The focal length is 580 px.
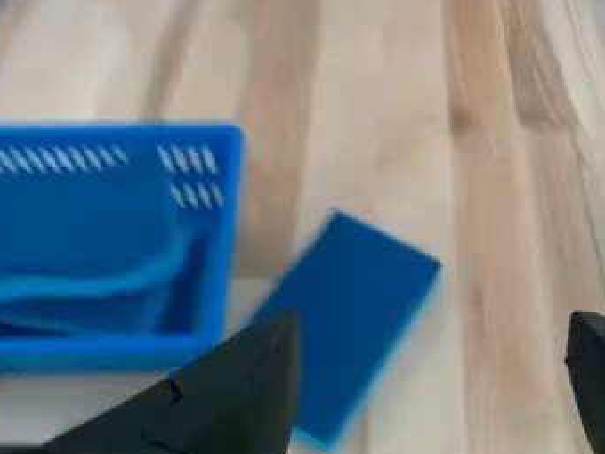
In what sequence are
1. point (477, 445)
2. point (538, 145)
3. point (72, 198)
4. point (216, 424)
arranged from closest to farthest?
1. point (216, 424)
2. point (477, 445)
3. point (72, 198)
4. point (538, 145)

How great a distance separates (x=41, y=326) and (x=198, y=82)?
19.3 centimetres

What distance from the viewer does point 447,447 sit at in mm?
245

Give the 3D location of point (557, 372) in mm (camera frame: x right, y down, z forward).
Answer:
(120, 69, 259)

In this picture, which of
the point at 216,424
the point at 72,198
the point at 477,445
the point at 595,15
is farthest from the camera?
the point at 595,15

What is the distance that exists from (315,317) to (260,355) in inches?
7.63

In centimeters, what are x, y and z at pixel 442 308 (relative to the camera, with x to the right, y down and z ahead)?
(7.0, 4.1, 28.3)

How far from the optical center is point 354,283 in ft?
0.94

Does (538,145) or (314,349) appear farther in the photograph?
(538,145)

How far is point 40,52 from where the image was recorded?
41.8 cm

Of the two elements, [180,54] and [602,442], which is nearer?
[602,442]

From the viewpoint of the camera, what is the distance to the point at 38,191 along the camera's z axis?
0.28 m

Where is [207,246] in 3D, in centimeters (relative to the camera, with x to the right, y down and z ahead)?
(-4.7, 1.0, 30.8)

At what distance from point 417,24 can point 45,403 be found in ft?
1.08

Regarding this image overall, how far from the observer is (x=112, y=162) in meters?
0.30

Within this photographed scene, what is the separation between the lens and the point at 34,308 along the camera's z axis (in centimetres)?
26.1

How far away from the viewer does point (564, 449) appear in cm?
23.9

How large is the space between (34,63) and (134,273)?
227 mm

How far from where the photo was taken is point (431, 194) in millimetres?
325

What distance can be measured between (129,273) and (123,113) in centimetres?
15.7

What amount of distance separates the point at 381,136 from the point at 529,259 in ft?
0.38

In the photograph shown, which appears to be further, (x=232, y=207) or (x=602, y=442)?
(x=232, y=207)

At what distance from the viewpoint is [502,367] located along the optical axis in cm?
26.3
